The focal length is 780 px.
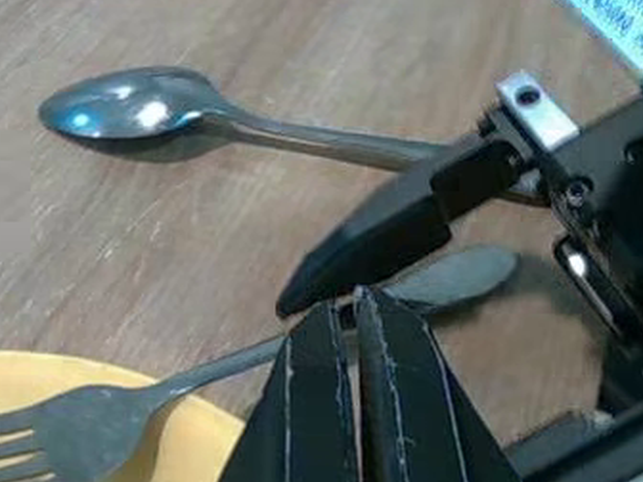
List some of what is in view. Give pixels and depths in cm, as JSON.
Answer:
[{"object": "spoon", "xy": [161, 115], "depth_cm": 25.6}]

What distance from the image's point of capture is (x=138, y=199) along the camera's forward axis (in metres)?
0.244

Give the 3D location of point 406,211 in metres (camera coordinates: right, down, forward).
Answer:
(0.022, -0.008, 0.201)

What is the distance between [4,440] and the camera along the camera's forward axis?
0.167 metres

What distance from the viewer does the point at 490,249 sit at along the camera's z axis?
0.228 m

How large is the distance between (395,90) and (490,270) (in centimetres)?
9.4

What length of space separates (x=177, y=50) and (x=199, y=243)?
106mm

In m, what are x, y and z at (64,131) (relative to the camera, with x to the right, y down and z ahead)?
(-0.089, -0.038, 0.264)

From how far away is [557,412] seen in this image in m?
0.196

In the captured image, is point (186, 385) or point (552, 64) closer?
point (186, 385)

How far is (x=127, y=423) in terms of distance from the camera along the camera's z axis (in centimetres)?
16.8

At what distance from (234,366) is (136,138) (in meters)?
0.098

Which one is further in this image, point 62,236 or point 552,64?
point 552,64

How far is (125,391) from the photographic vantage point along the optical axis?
0.173 meters

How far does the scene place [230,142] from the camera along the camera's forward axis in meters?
0.266

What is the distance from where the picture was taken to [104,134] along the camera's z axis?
0.844 feet

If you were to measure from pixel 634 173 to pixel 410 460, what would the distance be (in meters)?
0.120

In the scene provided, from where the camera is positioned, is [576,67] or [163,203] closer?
[163,203]
